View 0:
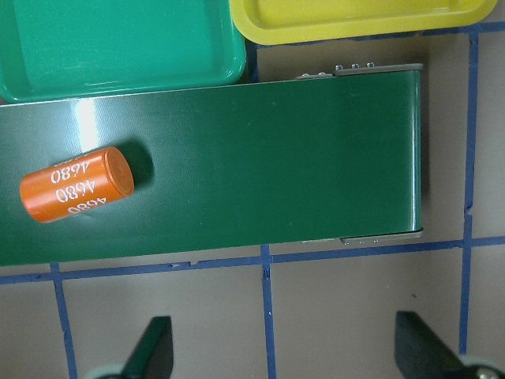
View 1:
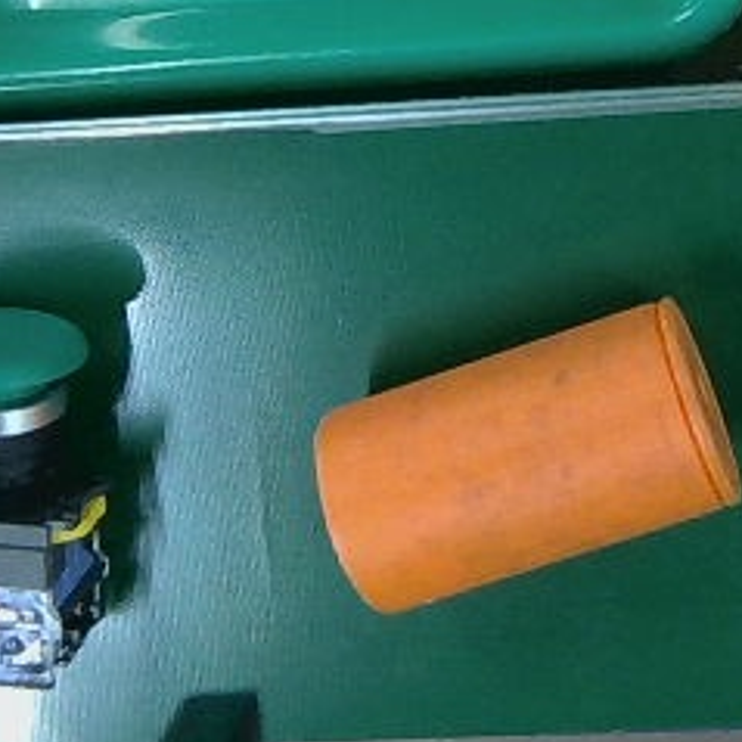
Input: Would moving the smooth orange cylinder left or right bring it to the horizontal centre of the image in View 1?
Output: Left.
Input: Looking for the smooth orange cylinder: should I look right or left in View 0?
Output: Left.
